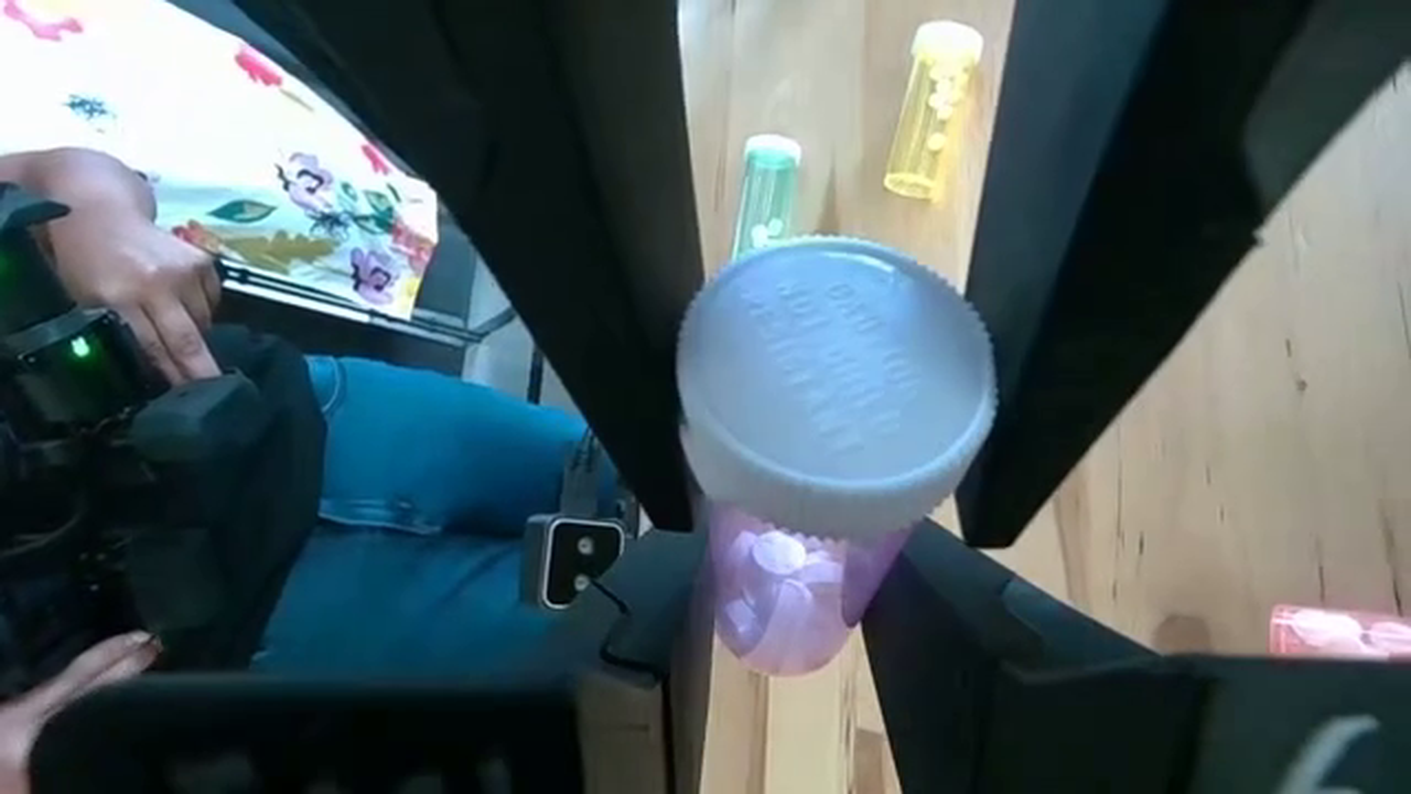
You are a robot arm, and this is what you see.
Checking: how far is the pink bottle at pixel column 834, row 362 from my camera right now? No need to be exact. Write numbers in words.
Six centimetres
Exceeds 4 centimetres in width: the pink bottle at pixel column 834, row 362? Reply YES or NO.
NO
